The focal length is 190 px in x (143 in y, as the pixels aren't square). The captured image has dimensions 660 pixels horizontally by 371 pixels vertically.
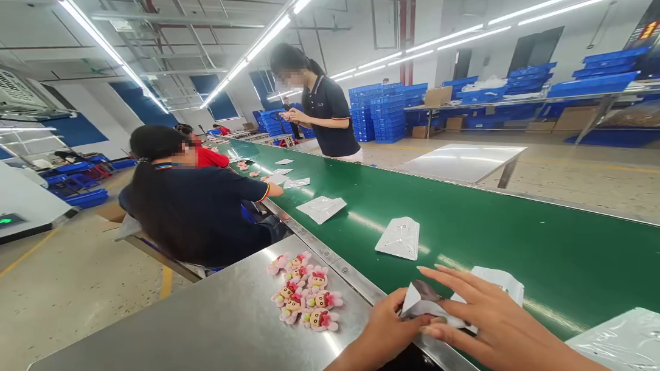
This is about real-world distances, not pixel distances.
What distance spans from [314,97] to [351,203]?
0.889 meters

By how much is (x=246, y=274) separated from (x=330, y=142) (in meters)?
1.066

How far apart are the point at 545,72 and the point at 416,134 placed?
88.00 inches

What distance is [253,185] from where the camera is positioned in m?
0.763

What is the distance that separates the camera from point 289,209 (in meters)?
0.809

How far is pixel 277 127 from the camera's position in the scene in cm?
462.6

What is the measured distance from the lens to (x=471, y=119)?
373.4 centimetres

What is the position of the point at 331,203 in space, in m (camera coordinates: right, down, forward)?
(0.006, 0.091, 0.709)

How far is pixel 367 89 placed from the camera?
352.2cm

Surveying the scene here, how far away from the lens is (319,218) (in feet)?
2.218

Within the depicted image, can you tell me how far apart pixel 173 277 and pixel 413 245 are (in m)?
2.010

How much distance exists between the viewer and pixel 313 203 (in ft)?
2.518

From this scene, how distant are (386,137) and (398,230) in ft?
12.161

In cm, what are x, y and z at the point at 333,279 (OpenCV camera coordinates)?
(0.8, 29.6, 43.5)

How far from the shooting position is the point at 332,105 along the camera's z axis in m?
1.092

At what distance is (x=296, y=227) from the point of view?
2.173ft

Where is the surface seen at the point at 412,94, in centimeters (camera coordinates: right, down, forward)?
(159.6, -231.9, 381.1)

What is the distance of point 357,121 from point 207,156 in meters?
3.258
